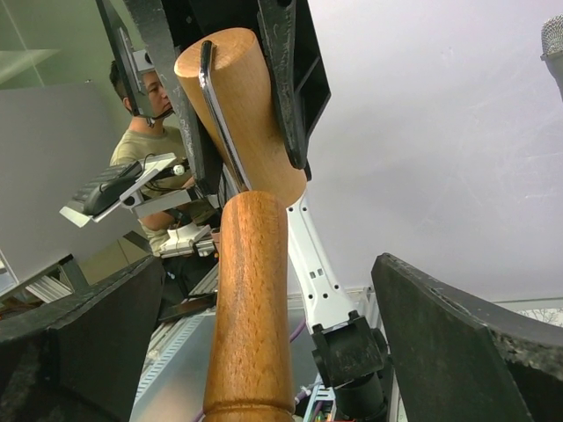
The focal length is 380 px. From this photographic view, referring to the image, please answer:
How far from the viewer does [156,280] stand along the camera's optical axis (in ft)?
0.449

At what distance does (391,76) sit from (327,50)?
0.118m

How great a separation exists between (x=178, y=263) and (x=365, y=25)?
111.8 cm

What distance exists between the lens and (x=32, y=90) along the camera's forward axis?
215.9cm

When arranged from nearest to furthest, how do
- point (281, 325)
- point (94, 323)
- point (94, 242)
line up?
point (94, 323) < point (281, 325) < point (94, 242)

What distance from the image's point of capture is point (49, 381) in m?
0.071

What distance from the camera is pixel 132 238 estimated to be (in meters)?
2.641

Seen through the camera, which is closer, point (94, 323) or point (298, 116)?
point (94, 323)

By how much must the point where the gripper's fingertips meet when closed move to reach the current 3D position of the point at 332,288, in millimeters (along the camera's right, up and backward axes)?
(69, -77, -326)

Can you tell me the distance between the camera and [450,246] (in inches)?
28.10

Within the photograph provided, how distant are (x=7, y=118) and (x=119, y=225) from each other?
86.6cm

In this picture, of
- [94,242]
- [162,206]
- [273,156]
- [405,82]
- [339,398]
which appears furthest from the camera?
[94,242]

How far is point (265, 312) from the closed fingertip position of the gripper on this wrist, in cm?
3.0

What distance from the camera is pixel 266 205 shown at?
0.493 feet

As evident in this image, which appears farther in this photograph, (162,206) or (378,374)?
(162,206)

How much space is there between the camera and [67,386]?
7.7 cm

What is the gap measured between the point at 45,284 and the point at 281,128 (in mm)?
2420

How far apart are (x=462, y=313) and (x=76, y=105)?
2759 mm

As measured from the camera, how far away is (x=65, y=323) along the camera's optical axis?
79mm

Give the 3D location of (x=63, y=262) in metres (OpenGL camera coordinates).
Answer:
(-1.233, -0.291, -2.097)

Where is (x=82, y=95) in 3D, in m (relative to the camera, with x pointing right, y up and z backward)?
(-1.311, 0.761, -2.450)

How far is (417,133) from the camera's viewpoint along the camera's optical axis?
0.659 m

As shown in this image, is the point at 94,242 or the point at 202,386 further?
the point at 94,242

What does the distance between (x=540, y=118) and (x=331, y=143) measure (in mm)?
329

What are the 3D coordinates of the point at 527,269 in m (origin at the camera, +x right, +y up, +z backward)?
(0.435, -0.104, -0.681)

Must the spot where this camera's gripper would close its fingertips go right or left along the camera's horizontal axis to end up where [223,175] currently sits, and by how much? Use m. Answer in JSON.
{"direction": "left", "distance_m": 0.026}

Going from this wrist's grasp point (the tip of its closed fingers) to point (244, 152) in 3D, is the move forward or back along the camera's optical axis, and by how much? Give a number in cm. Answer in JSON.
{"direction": "forward", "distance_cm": 3.3}
